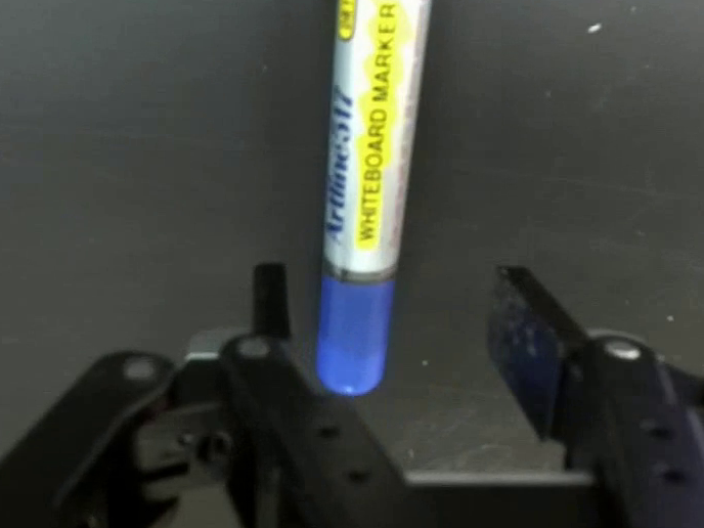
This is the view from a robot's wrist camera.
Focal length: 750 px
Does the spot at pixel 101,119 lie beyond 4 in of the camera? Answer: yep
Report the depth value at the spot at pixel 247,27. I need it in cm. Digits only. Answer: 15.9
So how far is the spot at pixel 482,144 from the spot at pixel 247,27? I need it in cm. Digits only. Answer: 6.2
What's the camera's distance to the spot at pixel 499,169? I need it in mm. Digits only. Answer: 185
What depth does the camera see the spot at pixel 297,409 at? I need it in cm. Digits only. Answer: 10.2
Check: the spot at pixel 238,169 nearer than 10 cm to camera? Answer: nope
